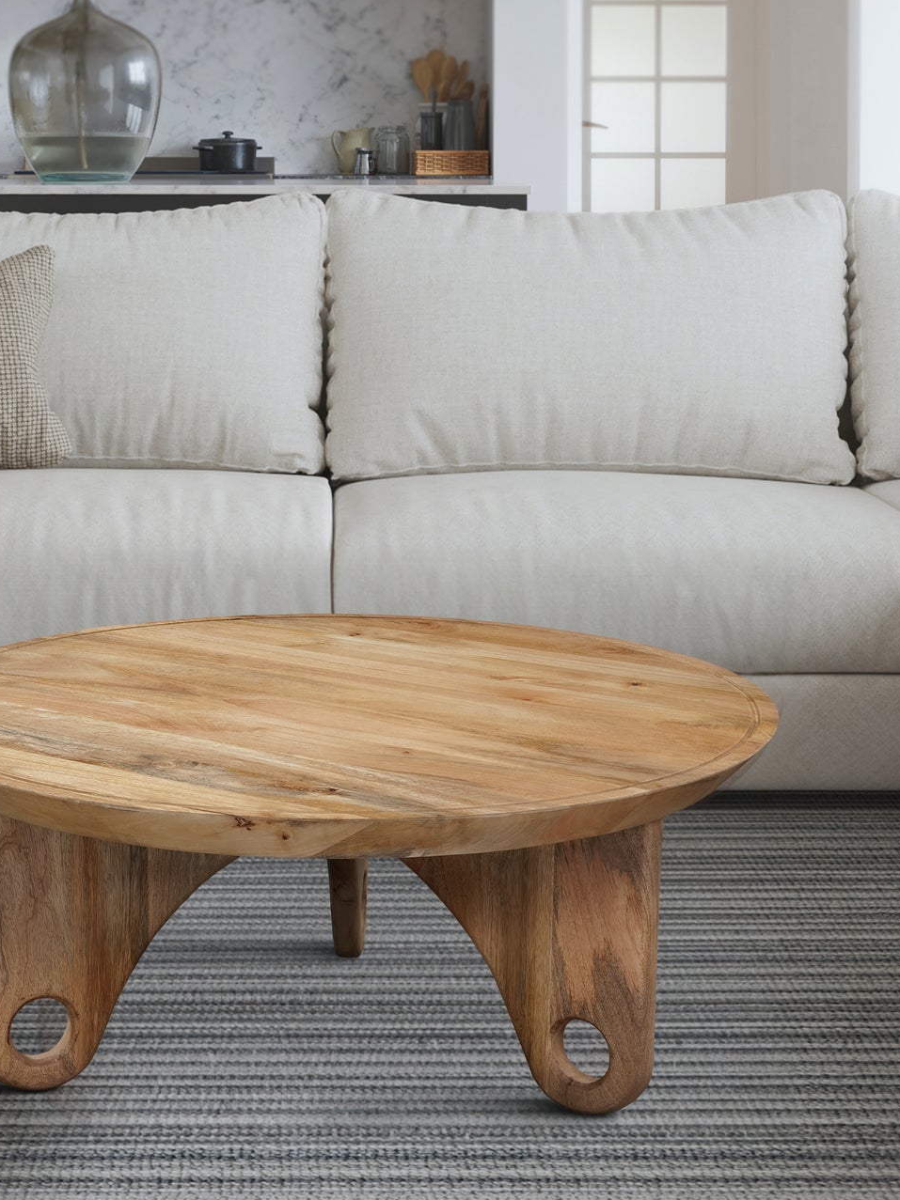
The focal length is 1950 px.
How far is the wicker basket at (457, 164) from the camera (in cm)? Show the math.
Endpoints: (414, 162), (490, 163)
Real span ≈ 26.6 cm
Span in pixels = √((490 − 414)² + (163 − 162)²) = 76 px
Distance = focal length × real span ÷ span in pixels = 1950 × 26.6 ÷ 76 = 682.5 cm
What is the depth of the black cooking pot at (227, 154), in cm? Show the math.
Endpoints: (197, 150), (257, 150)
Real span ≈ 20.8 cm
Span in pixels = 257 − 197 = 60 px
Distance = focal length × real span ÷ span in pixels = 1950 × 20.8 ÷ 60 = 676.0 cm
